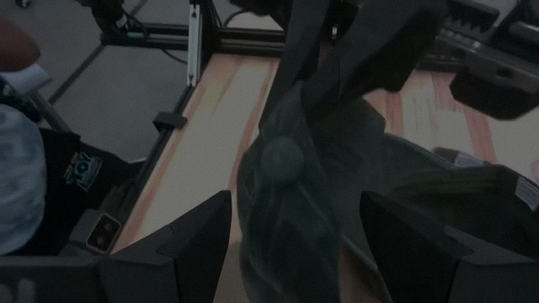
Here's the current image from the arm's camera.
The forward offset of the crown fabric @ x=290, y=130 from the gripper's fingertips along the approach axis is 0.3 inches.
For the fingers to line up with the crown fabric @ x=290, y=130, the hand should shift 0.1 inches left.
